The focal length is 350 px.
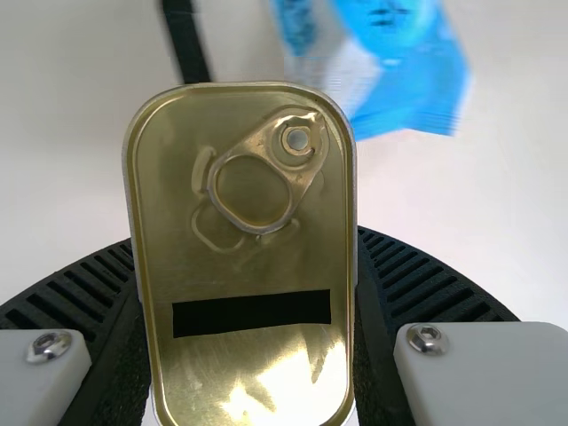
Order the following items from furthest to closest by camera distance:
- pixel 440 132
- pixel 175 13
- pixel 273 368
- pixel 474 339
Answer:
pixel 440 132
pixel 175 13
pixel 273 368
pixel 474 339

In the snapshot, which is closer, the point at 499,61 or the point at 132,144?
the point at 132,144

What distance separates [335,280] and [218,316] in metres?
0.03

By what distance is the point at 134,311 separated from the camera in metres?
0.08

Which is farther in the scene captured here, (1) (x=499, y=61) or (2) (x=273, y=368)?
(1) (x=499, y=61)

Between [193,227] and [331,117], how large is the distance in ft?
0.13

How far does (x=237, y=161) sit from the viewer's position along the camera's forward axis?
79 mm

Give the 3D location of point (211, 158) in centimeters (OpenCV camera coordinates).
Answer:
(-1.6, -1.2, 7.9)

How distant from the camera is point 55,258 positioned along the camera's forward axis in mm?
211

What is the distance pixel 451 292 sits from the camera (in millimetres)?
81

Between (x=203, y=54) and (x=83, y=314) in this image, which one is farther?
(x=203, y=54)

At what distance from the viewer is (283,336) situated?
87mm

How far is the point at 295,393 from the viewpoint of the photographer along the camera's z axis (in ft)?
0.29

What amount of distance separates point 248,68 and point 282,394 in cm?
17.4

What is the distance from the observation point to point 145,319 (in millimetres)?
83

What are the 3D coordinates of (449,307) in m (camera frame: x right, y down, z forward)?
(0.037, 0.021, 0.077)

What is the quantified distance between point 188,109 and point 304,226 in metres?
0.04

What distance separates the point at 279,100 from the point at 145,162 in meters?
0.03

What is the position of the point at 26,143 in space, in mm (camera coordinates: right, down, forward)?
(-148, -40, 198)

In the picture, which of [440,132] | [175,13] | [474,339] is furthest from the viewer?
[440,132]

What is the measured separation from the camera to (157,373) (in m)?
0.09

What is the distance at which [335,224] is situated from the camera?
0.276ft

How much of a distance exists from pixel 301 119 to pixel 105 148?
16.5 centimetres
